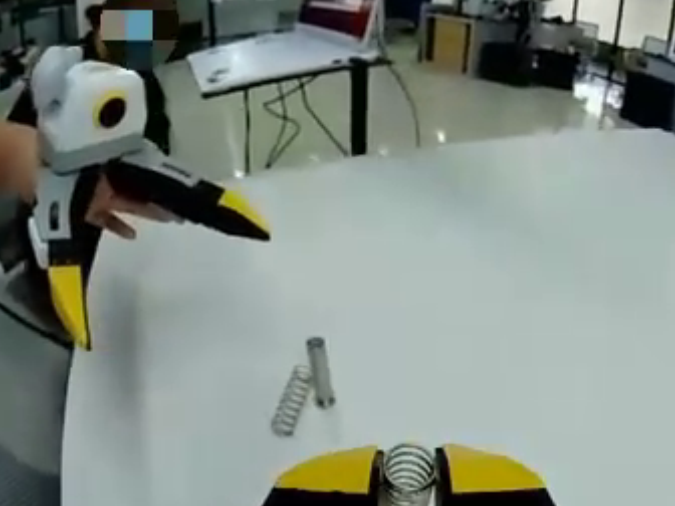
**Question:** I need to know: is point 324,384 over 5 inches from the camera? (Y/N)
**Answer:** Y.

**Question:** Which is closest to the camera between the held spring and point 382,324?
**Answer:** Closer: the held spring

